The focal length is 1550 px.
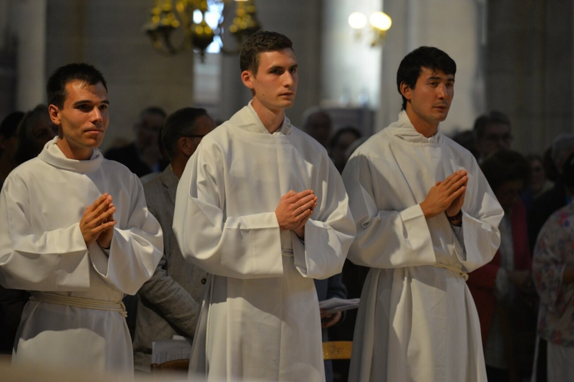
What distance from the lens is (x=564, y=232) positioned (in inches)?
391

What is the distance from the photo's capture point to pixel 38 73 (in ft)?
60.2

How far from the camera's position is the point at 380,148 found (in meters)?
8.29

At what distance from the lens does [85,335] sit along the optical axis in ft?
22.3

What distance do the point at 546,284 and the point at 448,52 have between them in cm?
996

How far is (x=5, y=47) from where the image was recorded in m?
17.7

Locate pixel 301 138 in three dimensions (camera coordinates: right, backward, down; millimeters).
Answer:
(72, -7619, -260)

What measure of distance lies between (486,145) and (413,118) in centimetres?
614

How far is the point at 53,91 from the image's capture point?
7.09m

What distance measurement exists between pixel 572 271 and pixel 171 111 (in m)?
11.1

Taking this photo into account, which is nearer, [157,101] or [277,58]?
[277,58]

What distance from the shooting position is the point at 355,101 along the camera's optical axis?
3341cm

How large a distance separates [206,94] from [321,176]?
32.0m

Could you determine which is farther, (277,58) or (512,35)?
(512,35)

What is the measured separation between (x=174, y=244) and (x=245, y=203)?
1.58 m

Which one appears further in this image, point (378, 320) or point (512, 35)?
point (512, 35)

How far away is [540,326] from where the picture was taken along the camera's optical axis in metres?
10.2

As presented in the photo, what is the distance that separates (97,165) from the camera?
7089 mm

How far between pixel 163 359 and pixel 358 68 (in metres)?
25.9

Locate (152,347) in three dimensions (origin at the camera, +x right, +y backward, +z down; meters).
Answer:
(-0.69, -7.90, 0.80)

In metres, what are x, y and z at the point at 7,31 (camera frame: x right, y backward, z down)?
(-3.19, -17.71, -1.83)
